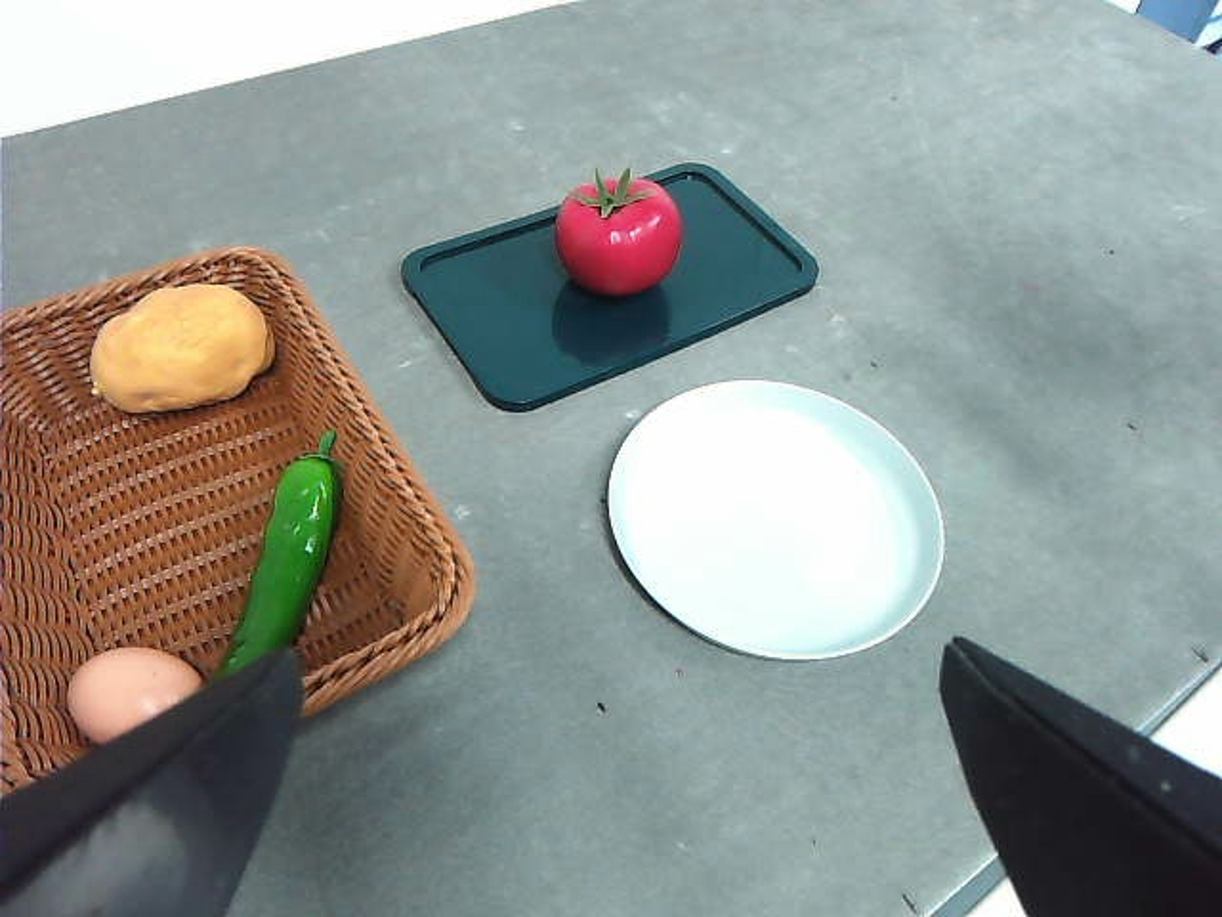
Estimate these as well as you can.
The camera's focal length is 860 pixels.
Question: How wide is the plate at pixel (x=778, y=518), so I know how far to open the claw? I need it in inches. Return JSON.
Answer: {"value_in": 7.4}

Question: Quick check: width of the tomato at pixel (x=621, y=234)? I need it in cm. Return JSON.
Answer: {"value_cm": 8.4}

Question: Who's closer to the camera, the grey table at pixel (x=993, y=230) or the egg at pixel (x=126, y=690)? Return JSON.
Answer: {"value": "egg"}

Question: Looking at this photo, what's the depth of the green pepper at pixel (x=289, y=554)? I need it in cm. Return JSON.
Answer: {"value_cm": 41.7}

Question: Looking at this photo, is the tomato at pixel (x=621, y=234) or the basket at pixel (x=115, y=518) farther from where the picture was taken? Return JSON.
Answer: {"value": "tomato"}

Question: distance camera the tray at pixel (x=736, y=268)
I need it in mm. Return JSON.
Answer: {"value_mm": 627}

